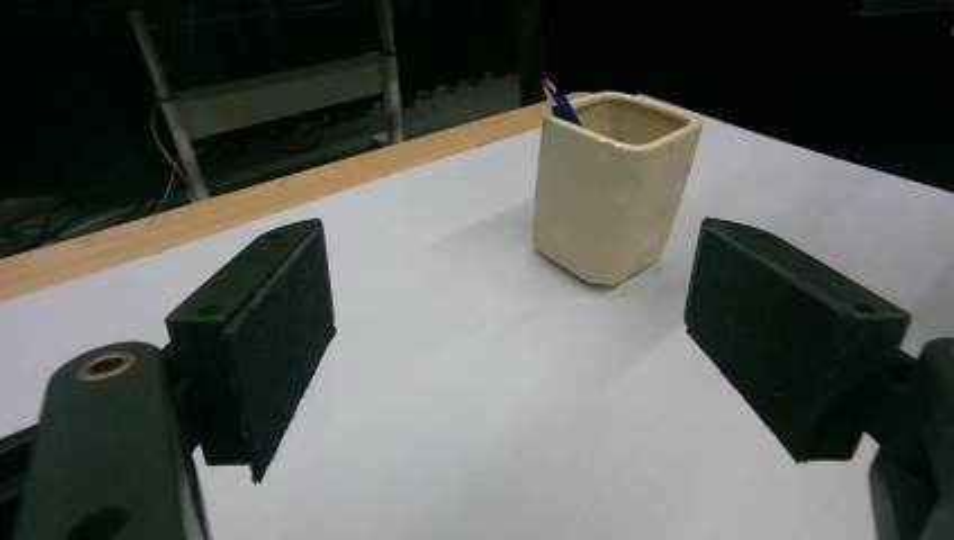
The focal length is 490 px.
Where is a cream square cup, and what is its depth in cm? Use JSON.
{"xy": [615, 165], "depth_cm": 28.4}
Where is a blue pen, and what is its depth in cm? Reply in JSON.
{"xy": [565, 113], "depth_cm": 32.3}
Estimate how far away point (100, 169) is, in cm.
151.0
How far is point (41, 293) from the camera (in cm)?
34.0
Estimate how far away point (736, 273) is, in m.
0.10
